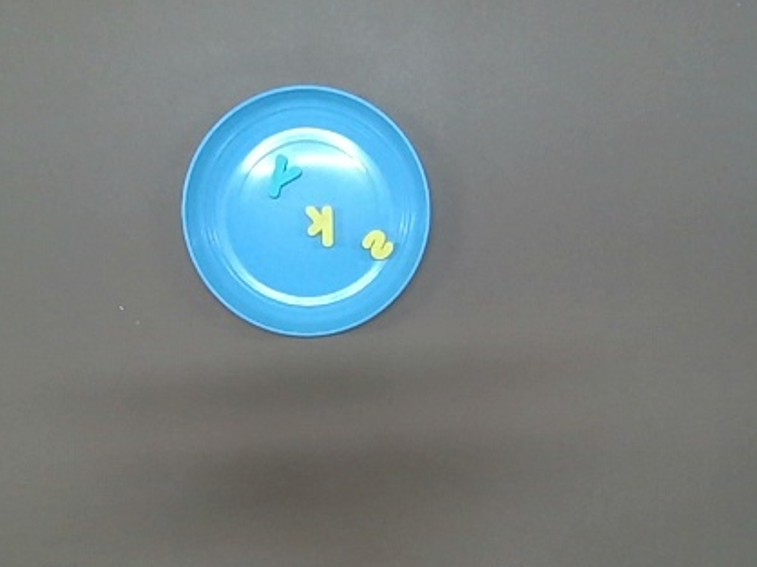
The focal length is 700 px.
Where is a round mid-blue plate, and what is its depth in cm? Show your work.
Position in the image: (305, 189)
Edges: (218, 123), (394, 299)
Apparent size = sqrt((394 - 218)^2 + (299 - 123)^2) = 249 px
Physical size: about 19.8 cm
Distance = focal length * physical size / apparent size = 700 * 19.8 / 249 = 55.7 cm
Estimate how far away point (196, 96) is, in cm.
56.8
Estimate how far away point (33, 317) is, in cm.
59.4
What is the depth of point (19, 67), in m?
0.564
